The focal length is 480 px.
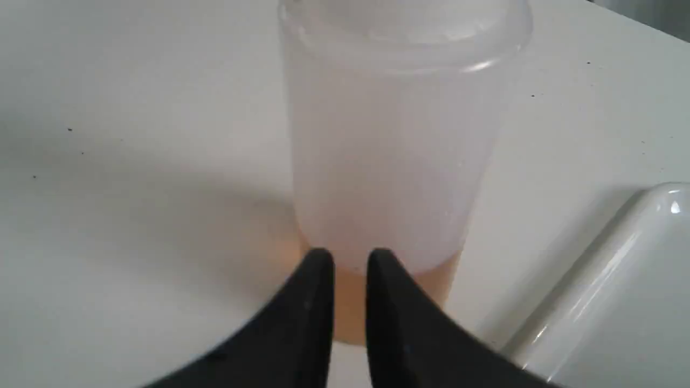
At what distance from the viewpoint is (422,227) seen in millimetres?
150

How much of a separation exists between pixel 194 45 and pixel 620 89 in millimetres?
315

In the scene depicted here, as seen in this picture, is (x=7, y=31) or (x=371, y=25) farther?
(x=7, y=31)

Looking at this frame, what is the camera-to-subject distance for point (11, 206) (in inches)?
9.80

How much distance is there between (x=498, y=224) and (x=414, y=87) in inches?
6.66

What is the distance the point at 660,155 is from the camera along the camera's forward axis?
0.31 metres

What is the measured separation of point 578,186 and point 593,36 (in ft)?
0.61

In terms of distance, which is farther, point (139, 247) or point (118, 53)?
point (118, 53)

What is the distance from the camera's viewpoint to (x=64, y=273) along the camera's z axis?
22.6 centimetres

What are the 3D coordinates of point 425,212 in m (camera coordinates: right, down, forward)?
(0.024, 0.009, 0.145)

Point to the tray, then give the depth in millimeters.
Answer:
(620, 254), 252 millimeters

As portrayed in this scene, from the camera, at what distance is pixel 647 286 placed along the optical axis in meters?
0.24

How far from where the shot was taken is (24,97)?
0.31m

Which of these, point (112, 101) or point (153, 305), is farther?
point (112, 101)

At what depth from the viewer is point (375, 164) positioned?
130 millimetres

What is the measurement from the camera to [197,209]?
25.6 centimetres

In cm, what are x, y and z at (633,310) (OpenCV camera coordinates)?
(13.8, 6.1, 23.2)

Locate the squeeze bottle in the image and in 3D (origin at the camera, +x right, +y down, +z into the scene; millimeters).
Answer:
(388,161), at (11, -6, 129)

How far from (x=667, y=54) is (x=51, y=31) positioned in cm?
48.1
